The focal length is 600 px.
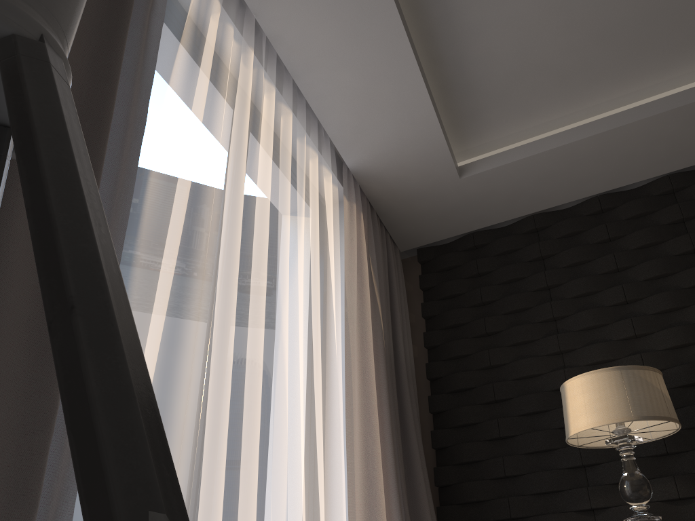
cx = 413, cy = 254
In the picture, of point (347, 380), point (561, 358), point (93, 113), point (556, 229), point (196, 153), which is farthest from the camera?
point (556, 229)

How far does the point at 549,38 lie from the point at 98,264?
2.82 meters

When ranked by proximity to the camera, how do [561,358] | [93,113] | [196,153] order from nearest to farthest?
[93,113] → [196,153] → [561,358]

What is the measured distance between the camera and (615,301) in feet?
10.6

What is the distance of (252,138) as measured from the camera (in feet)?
7.19

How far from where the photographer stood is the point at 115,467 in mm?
199

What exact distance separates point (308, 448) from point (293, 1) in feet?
5.58

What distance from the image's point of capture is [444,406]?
3410 mm

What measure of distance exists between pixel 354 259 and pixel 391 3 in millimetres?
1214

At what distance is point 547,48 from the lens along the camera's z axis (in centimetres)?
282

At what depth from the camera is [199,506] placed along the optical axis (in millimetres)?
1470

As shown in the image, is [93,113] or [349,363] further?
[349,363]

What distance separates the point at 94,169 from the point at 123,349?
3.56 ft

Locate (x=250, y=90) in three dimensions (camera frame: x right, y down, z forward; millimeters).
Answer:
(-590, -597, 2171)

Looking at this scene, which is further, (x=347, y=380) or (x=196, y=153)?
(x=347, y=380)

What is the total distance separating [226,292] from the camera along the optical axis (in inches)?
69.2

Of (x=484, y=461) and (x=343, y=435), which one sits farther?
(x=484, y=461)

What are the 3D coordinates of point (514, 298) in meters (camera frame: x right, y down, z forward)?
(0.59, 0.26, 3.49)

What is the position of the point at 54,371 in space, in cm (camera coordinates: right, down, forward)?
(-57, 19, 95)

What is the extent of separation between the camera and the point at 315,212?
2.65m

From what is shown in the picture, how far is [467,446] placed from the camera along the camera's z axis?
323 cm

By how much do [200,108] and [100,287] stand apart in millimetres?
1705

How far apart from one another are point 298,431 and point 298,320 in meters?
0.41
